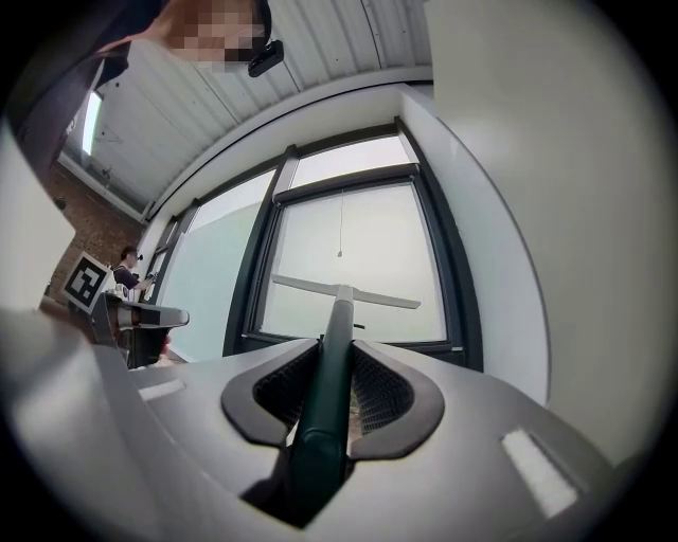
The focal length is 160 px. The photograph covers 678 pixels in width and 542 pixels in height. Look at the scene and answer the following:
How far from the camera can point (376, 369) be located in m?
0.076

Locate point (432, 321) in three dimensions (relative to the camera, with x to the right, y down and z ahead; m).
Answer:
(0.326, 0.192, 0.487)

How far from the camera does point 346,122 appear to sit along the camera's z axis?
0.994 m

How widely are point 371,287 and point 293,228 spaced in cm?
54.3

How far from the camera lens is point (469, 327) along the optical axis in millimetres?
353

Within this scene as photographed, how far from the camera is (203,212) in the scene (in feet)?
5.119

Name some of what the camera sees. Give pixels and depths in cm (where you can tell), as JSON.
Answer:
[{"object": "handle", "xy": [323, 393], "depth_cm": 7.3}, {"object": "blade", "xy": [344, 291]}]

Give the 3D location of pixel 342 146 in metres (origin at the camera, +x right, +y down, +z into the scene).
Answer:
(0.040, -0.961, 1.117)

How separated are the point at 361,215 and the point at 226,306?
34.97 inches

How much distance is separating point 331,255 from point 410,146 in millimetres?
747

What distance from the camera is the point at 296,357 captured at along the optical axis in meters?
0.080

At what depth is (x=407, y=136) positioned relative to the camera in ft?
2.483

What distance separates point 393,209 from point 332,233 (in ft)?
1.043

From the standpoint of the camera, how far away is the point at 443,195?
53.5 centimetres

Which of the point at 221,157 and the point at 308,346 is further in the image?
the point at 221,157

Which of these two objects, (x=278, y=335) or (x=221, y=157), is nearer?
(x=278, y=335)

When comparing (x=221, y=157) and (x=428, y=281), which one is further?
(x=221, y=157)

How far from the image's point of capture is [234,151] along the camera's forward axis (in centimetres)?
119.5
